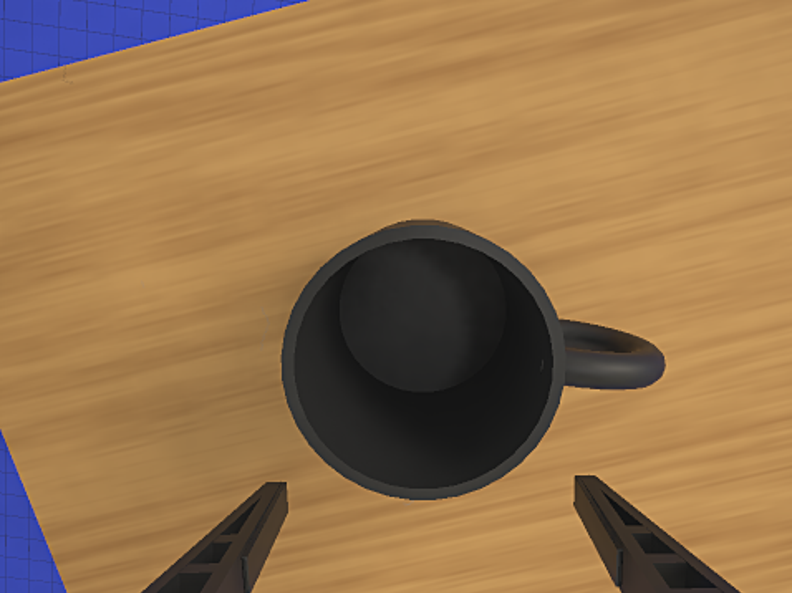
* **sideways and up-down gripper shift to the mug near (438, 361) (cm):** right by 0.3; up by 2.0
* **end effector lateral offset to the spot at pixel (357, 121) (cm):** left by 2.5
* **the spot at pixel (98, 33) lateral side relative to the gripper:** left
